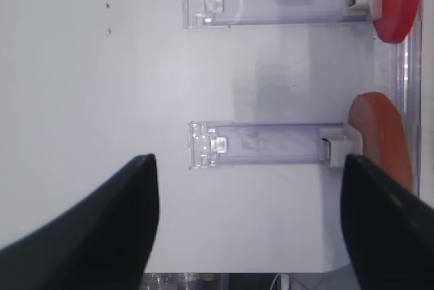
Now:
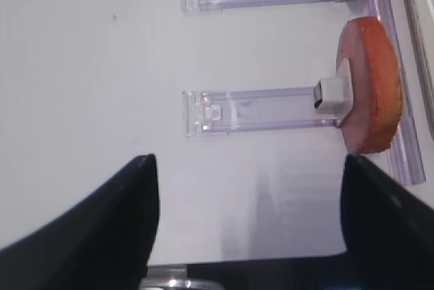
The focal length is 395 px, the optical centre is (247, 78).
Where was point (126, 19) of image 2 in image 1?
[123, 35]
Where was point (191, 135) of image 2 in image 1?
[197, 168]
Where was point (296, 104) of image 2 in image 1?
[303, 140]
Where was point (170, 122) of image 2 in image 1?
[176, 152]
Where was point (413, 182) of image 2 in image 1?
hidden
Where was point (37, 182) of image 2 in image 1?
[53, 202]
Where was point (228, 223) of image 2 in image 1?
[232, 246]
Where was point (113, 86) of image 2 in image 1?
[116, 111]
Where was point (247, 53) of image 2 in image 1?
[256, 81]
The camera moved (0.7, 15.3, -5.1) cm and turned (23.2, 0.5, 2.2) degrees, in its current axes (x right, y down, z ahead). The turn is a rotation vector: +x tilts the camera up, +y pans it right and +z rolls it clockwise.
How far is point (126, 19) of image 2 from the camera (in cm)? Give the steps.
In image 1: (123, 35)
Lens distortion: small
Corrected for the turn = (123, 35) rotated by (-23.2, -0.5, -2.2) degrees = (115, 204)
Parallax in y = 204 - 19 = 185 px
Pixels from centre = 204 - 78 = 126 px
Depth = (focal length × move down - pixels from centre × move ahead) / parallax = (395 × 15.3 - 126 × (-5.1)) / 185 = (6043.5 - (-642.6)) / 185 = 6686.1 / 185 = 36.1 cm
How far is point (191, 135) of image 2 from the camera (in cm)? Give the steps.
In image 1: (197, 168)
Lens distortion: small
Corrected for the turn = (197, 168) rotated by (-23.2, -0.5, -2.2) degrees = (190, 368)
Parallax in y = 368 - 135 = 233 px
Pixels from centre = 368 - 78 = 290 px
Depth = (focal length × move down - pixels from centre × move ahead) / parallax = (395 × 15.3 - 290 × (-5.1)) / 233 = (6043.5 - (-1479)) / 233 = 7522.5 / 233 = 32.3 cm
